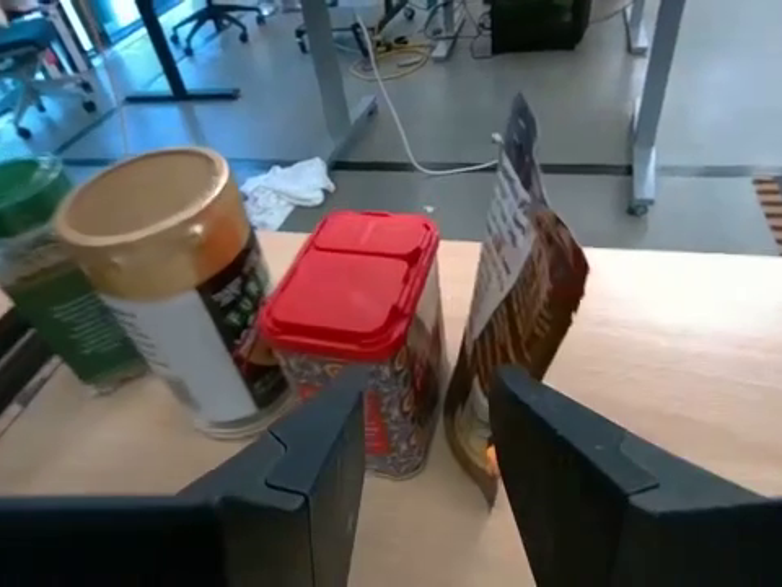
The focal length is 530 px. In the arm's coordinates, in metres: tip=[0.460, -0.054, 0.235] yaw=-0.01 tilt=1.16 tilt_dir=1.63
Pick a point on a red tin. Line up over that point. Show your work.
Red tin: pixel (396, 400)
Where the gripper would land: (462, 565)
Offset right in the image ≈ -0.014 m
Offset up in the image ≈ 0.034 m
Image right, in the arm's axes = (cos(yaw), sin(yaw)) = (cos(-0.01), sin(-0.01)) = (1.000, -0.010)
Image up, in the arm's axes = (-sin(yaw), cos(yaw)) = (0.010, 1.000)
Move = offset right * image right + offset up * image up = -0.014 * (1.000, -0.010) + 0.034 * (0.010, 1.000) = (-0.014, 0.034) m
Target = tip + move = (0.460, -0.054) + (-0.014, 0.034) = (0.446, -0.020) m
Distance to move = sqrt((-0.014)^2 + 0.034^2) = 0.037 m
Lined up before the move (within 0.02 m)? 0.037 >= 0.02, so no
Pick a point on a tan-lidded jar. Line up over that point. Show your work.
Tan-lidded jar: pixel (214, 335)
Where the gripper would land: (462, 565)
Offset right in the image ≈ -0.078 m
Offset up in the image ≈ 0.059 m
Image right, in the arm's axes = (cos(yaw), sin(yaw)) = (cos(-0.01), sin(-0.01)) = (1.000, -0.010)
Image up, in the arm's axes = (-sin(yaw), cos(yaw)) = (0.010, 1.000)
Move = offset right * image right + offset up * image up = -0.078 * (1.000, -0.010) + 0.059 * (0.010, 1.000) = (-0.077, 0.060) m
Target = tip + move = (0.460, -0.054) + (-0.077, 0.060) = (0.383, 0.006) m
Distance to move = sqrt((-0.077)^2 + 0.060^2) = 0.098 m
Lined up before the move (within 0.02 m)? 0.098 >= 0.02, so no
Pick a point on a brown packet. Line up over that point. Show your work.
Brown packet: pixel (515, 286)
Where the gripper would land: (462, 565)
Offset right in the image ≈ 0.026 m
Offset up in the image ≈ 0.047 m
Image right, in the arm's axes = (cos(yaw), sin(yaw)) = (cos(-0.01), sin(-0.01)) = (1.000, -0.010)
Image up, in the arm's axes = (-sin(yaw), cos(yaw)) = (0.010, 1.000)
Move = offset right * image right + offset up * image up = 0.026 * (1.000, -0.010) + 0.047 * (0.010, 1.000) = (0.026, 0.047) m
Target = tip + move = (0.460, -0.054) + (0.026, 0.047) = (0.486, -0.007) m
Distance to move = sqrt(0.026^2 + 0.047^2) = 0.054 m
Lined up before the move (within 0.02 m)? 0.054 >= 0.02, so no
